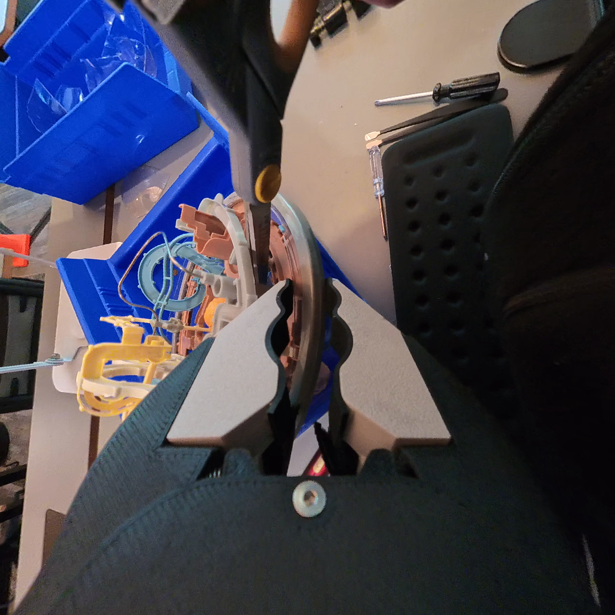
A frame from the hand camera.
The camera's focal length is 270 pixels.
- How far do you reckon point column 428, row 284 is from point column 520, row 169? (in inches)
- Around 6.1 inches, point to point.
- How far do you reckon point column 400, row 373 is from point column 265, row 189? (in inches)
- Around 3.8 inches, point to point.
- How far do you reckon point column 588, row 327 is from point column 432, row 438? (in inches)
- Around 1.7 inches, point to point.
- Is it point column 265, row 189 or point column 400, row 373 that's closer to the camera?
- Point column 400, row 373 is closest.
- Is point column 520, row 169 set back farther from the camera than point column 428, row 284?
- No
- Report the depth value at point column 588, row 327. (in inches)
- The camera is 2.4 inches from point column 588, row 327.
